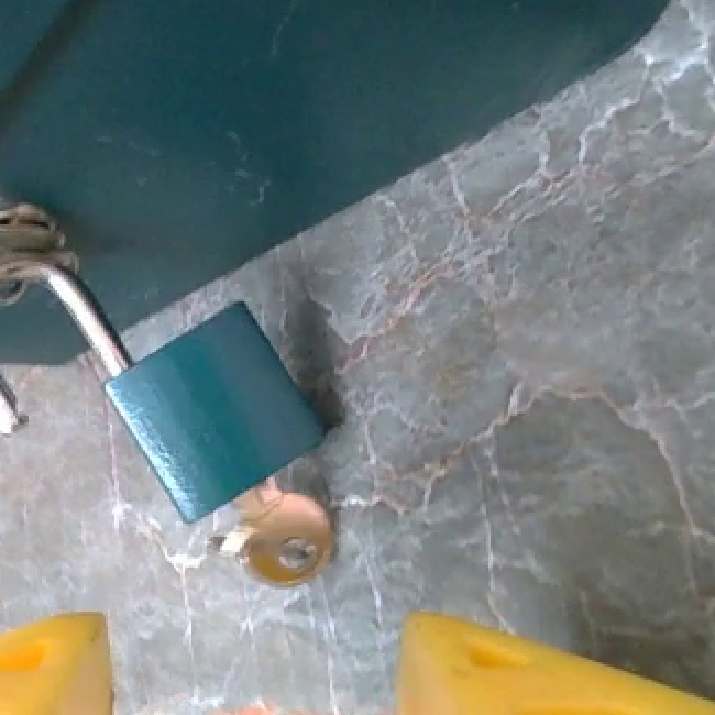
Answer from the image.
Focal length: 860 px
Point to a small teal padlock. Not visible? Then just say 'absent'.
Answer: (212,408)
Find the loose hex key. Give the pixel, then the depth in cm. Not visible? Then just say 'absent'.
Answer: absent
